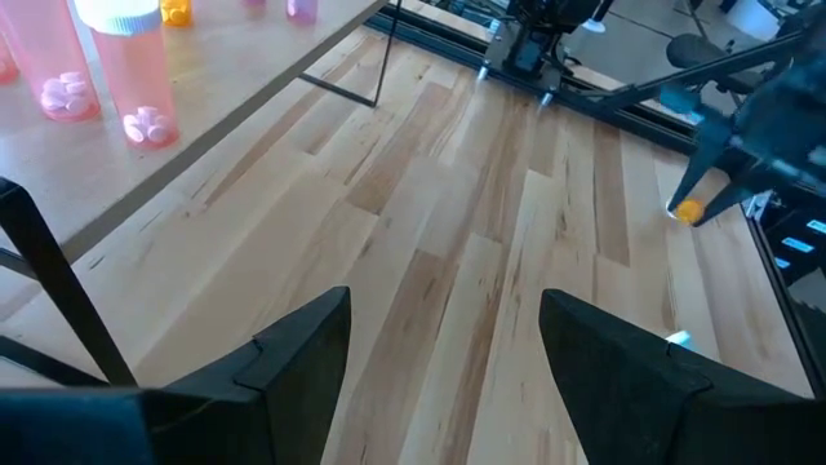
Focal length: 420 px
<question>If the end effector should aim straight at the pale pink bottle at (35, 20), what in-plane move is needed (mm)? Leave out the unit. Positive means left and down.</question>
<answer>(155, -79)</answer>
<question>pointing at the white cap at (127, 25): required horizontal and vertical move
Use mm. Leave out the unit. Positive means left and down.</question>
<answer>(119, -77)</answer>
